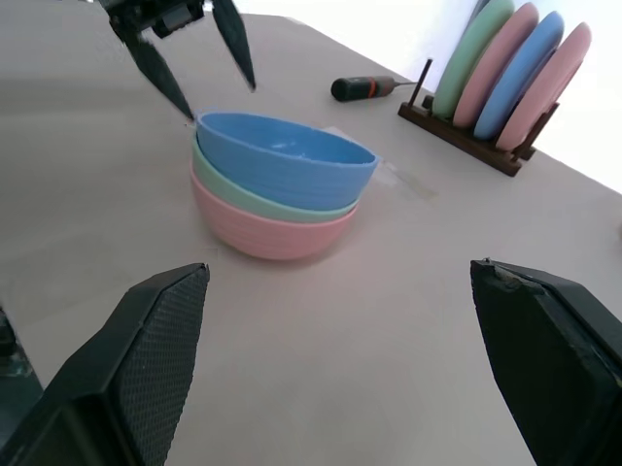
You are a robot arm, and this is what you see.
(1) Does the camera see the pink bowl @ (272, 233) at a greater distance than the surface at (338, 117)? True or false?
Solution: false
(2) Do you think the green bowl @ (253, 198) or the surface at (386, 199) is closer to the camera?
Solution: green bowl @ (253, 198)
(3) How far is it from the pink bowl @ (272, 233) over to the green bowl @ (253, 198) in inches? Round it.
Solution: 1
(4) What's the z-distance of the blue bowl @ (287, 160) from the camera in inches? Round it.
Solution: 9
(5) Calculate the distance from the surface at (175, 348) to the blue bowl @ (287, 160). I need it in inches. Round it.
Solution: 6
(6) Which has the lower depth value, the surface at (430, 130) or the surface at (281, 199)?
Solution: surface at (281, 199)
(7) Need the farther of the surface at (175, 348) and the surface at (439, 102) from the camera.
Solution: surface at (439, 102)
